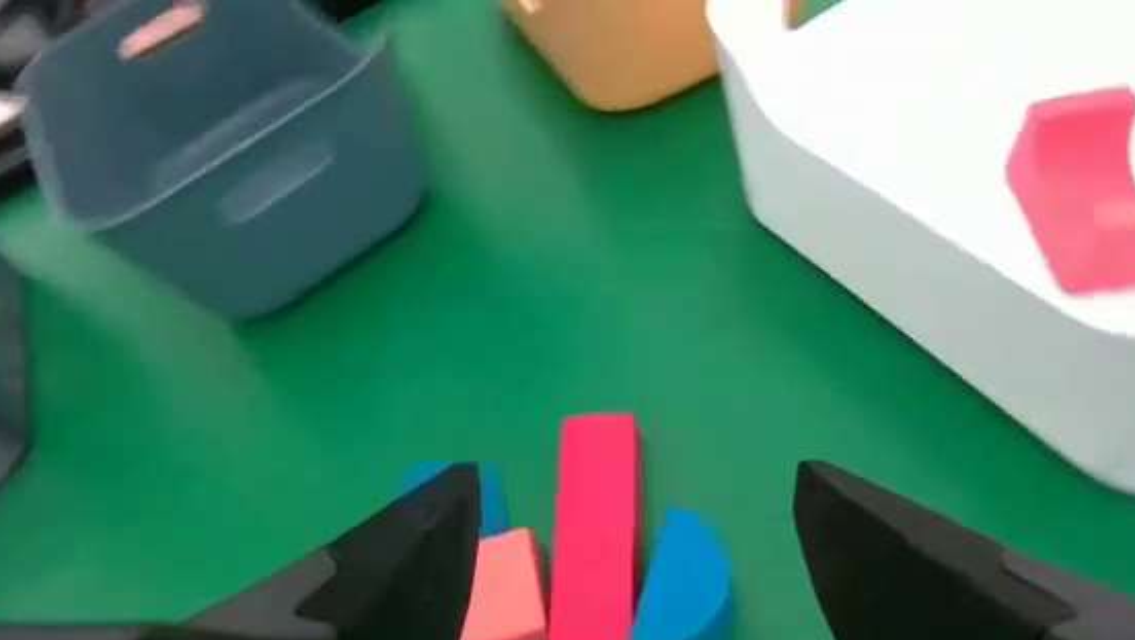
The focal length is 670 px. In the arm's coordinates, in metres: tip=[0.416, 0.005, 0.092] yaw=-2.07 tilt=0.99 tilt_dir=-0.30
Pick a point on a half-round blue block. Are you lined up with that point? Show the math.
Half-round blue block: at (683, 614)
Where the gripper would land if it went straight down: (691, 598)
Offset right in the image: about -0.001 m
Offset up in the image: about -0.004 m
Image right, in the arm's axes = (cos(yaw), sin(yaw)) = (cos(-2.07), sin(-2.07)) = (-0.479, -0.878)
Image up, in the arm's axes = (-sin(yaw), cos(yaw)) = (0.878, -0.479)
Move = offset right * image right + offset up * image up = -0.001 * (-0.479, -0.878) + (-0.004) * (0.878, -0.479) = (-0.003, 0.003) m
New position = tip + move = (0.416, 0.005) + (-0.003, 0.003) = (0.413, 0.008) m
Length of the move = sqrt((-0.003)^2 + 0.003^2) = 0.004 m
Lined up (within 0.02 m)? 0.004 < 0.02, so yes
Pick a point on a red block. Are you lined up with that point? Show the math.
Red block: at (597, 513)
Where the gripper would land if it went straight down: (691, 598)
Offset right in the image: about -0.026 m
Offset up in the image: about 0.030 m
Image right, in the arm's axes = (cos(yaw), sin(yaw)) = (cos(-2.07), sin(-2.07)) = (-0.479, -0.878)
Image up, in the arm's axes = (-sin(yaw), cos(yaw)) = (0.878, -0.479)
Move = offset right * image right + offset up * image up = -0.026 * (-0.479, -0.878) + 0.030 * (0.878, -0.479) = (0.039, 0.008) m
New position = tip + move = (0.416, 0.005) + (0.039, 0.008) = (0.455, 0.013) m
Length of the move = sqrt(0.039^2 + 0.008^2) = 0.040 m
Lined up (within 0.02 m)? 0.040 >= 0.02, so no
